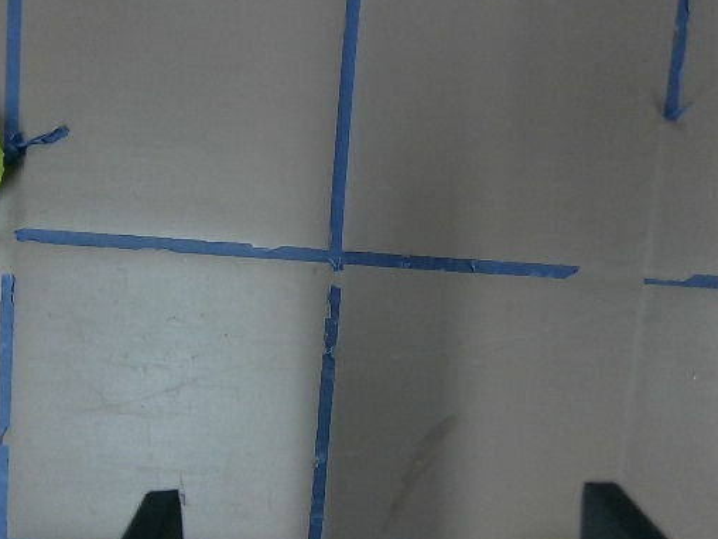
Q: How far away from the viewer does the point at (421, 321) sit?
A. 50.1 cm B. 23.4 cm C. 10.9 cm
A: A. 50.1 cm
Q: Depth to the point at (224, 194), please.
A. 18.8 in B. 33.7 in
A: A. 18.8 in
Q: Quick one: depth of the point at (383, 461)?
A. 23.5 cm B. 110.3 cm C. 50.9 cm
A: C. 50.9 cm
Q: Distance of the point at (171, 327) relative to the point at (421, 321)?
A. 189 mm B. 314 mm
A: A. 189 mm
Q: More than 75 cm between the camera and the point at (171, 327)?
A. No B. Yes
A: A. No
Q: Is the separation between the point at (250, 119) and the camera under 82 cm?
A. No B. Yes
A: B. Yes
